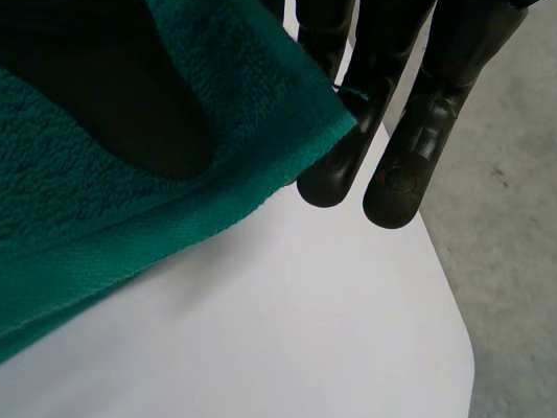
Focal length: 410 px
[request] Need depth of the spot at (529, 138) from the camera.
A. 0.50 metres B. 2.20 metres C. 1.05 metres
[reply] A.
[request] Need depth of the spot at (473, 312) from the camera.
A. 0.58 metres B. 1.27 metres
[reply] A.
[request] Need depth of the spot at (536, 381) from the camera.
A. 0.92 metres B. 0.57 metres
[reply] B.
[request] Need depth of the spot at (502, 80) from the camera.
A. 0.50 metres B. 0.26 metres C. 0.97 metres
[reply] A.
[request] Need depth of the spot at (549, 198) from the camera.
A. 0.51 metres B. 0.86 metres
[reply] A.
